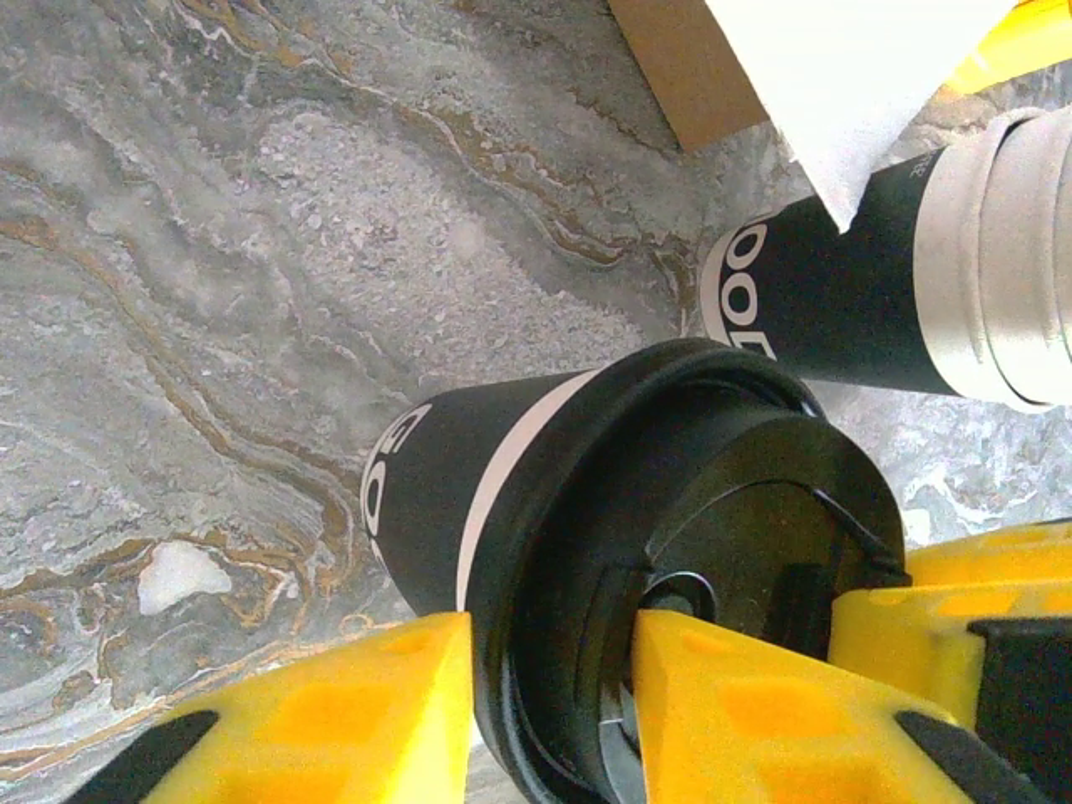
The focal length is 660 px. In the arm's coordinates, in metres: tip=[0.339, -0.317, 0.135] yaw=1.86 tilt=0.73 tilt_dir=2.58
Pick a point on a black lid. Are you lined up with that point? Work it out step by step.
Black lid: at (737, 553)
Where the gripper would land if lowered vertically: (553, 650)
Gap right in the image ≈ 0.030 m
Gap up in the image ≈ 0.012 m
Image right, in the arm's axes = (cos(yaw), sin(yaw)) = (cos(1.86), sin(1.86)) = (-0.285, 0.958)
Image up, in the arm's axes = (-sin(yaw), cos(yaw)) = (-0.958, -0.285)
Move = gap right × image right + gap up × image up = 0.030 × (-0.285, 0.958) + 0.012 × (-0.958, -0.285) = (-0.020, 0.025) m
New position = tip + move = (0.339, -0.317) + (-0.020, 0.025) = (0.319, -0.292) m
Distance to move = √((-0.020)² + 0.025²) = 0.032 m
Lined up (within 0.02 m)? 0.032 ≥ 0.02, so no
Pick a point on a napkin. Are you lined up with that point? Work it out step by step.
Napkin: at (838, 84)
Where the gripper would land if lowered vertically: (553, 650)
Gap right in the image ≈ 0.128 m
Gap up in the image ≈ 0.131 m
Image right, in the arm's axes = (cos(yaw), sin(yaw)) = (cos(1.86), sin(1.86)) = (-0.285, 0.958)
Image up, in the arm's axes = (-sin(yaw), cos(yaw)) = (-0.958, -0.285)
Move = gap right × image right + gap up × image up = 0.128 × (-0.285, 0.958) + 0.131 × (-0.958, -0.285) = (-0.162, 0.085) m
New position = tip + move = (0.339, -0.317) + (-0.162, 0.085) = (0.177, -0.232) m
Distance to move = √((-0.162)² + 0.085²) = 0.183 m
Lined up (within 0.02 m)? 0.183 ≥ 0.02, so no
